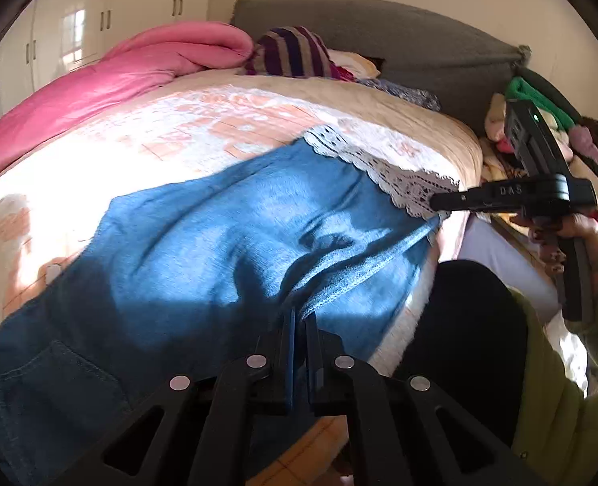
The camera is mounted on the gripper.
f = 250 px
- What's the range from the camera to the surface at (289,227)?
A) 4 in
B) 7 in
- B) 7 in
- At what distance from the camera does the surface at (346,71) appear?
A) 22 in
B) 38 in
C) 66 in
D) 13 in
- B) 38 in
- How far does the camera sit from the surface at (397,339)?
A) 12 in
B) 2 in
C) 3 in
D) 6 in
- D) 6 in
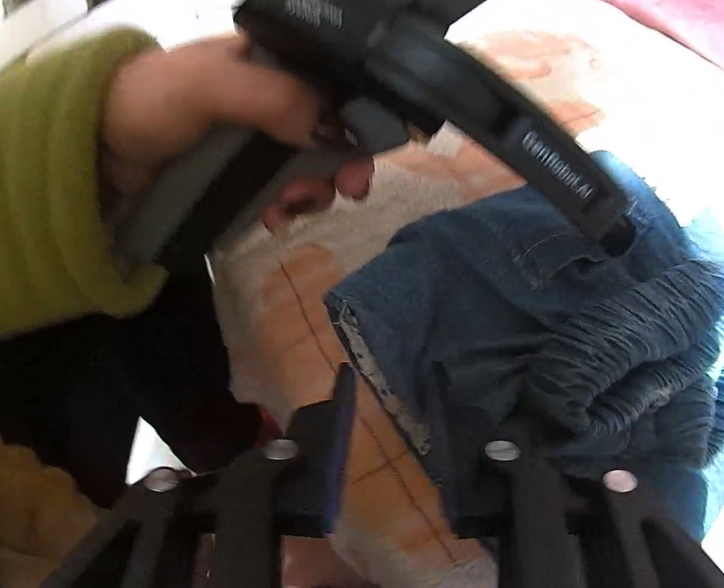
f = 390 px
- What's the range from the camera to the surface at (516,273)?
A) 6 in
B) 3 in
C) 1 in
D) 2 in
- A) 6 in
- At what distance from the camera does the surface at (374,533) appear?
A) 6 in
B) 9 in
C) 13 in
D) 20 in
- A) 6 in
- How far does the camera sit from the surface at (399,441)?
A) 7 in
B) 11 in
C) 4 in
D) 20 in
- A) 7 in
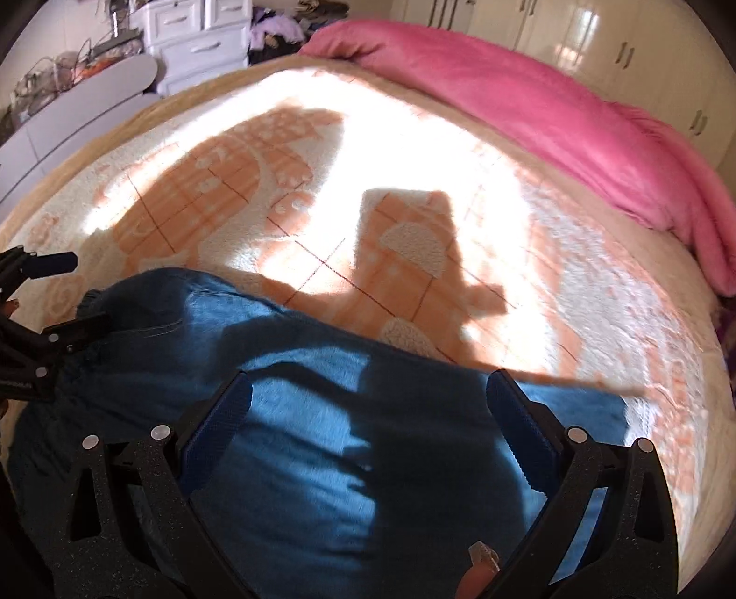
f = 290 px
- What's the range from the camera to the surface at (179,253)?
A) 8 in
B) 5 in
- A) 8 in
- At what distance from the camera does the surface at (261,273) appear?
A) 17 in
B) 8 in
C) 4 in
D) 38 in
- B) 8 in
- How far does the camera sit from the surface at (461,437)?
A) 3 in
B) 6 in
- B) 6 in
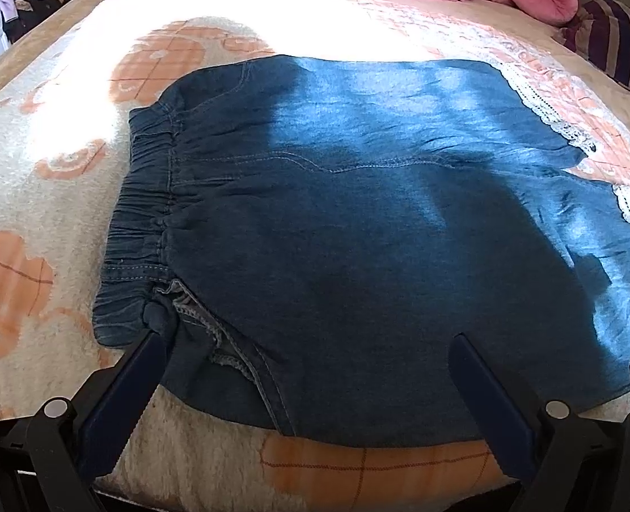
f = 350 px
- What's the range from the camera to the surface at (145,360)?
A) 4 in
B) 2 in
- A) 4 in
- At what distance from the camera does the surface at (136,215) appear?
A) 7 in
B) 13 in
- A) 7 in
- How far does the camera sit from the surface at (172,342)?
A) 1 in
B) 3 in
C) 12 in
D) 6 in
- D) 6 in
